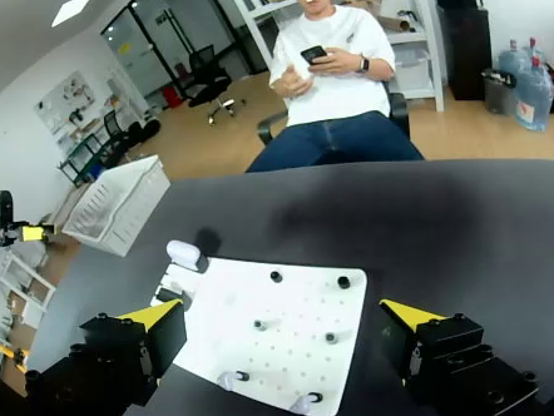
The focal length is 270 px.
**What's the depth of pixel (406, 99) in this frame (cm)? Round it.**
173

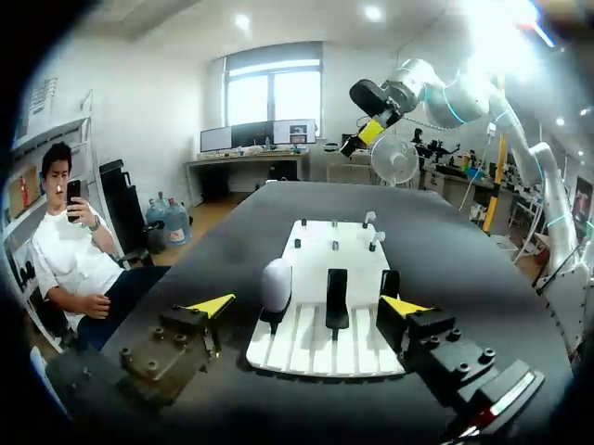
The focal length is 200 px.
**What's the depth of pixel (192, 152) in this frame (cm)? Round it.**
242

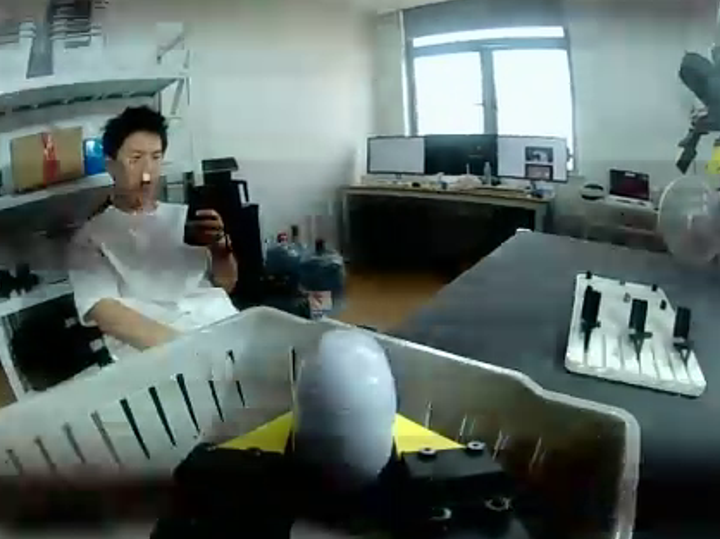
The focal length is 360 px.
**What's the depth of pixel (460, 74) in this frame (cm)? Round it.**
294

